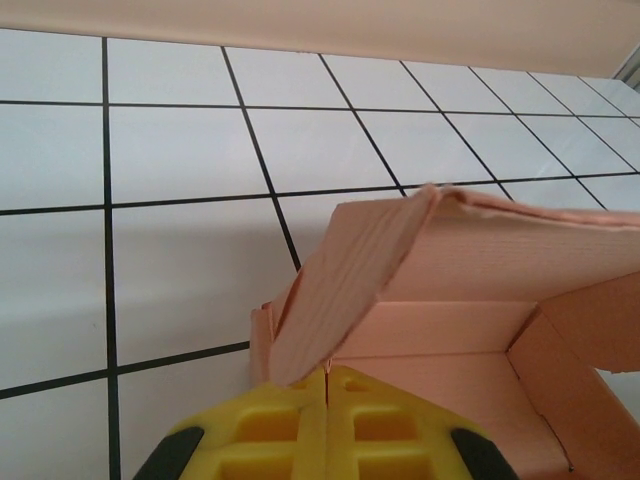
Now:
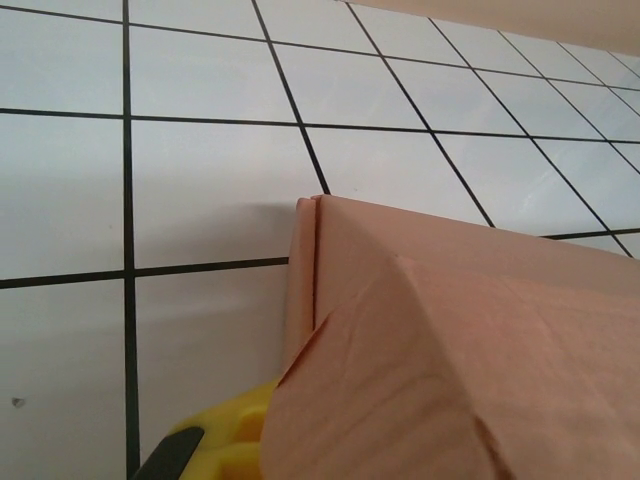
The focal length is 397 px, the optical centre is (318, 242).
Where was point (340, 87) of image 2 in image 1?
[311, 149]
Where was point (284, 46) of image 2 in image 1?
[258, 110]
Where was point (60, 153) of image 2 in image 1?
[46, 252]
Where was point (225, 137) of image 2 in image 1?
[200, 217]
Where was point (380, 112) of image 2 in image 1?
[350, 172]
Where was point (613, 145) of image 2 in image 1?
[579, 180]
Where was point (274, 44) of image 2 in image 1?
[248, 109]
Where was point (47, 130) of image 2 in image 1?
[33, 229]
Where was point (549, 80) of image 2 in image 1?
[518, 116]
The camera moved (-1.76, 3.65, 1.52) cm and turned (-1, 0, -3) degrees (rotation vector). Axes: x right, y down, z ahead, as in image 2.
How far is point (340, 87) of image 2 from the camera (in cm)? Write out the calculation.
Match in image 1: (311, 149)
Lens distortion: small
Corrected for the turn = (311, 149) rotated by (1, 0, 3) degrees = (316, 141)
Parallax in y = 141 - 87 = 54 px
Pixels from centre = 141 - 242 = -101 px
Depth = (focal length * move down - pixels from centre * move ahead) / parallax = (397 * 3.65 - (-101) * 1.52) / 54 = (1449.05 - (-153.52)) / 54 = 1602.57 / 54 = 29.7 cm
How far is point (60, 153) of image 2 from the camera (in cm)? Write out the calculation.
Match in image 1: (46, 252)
Lens distortion: small
Corrected for the turn = (46, 252) rotated by (1, 0, 3) degrees = (46, 231)
Parallax in y = 231 - 153 = 78 px
Pixels from centre = 231 - 242 = -11 px
Depth = (focal length * move down - pixels from centre * move ahead) / parallax = (397 * 3.65 - (-11) * 1.52) / 78 = (1449.05 - (-16.72)) / 78 = 1465.77 / 78 = 18.8 cm
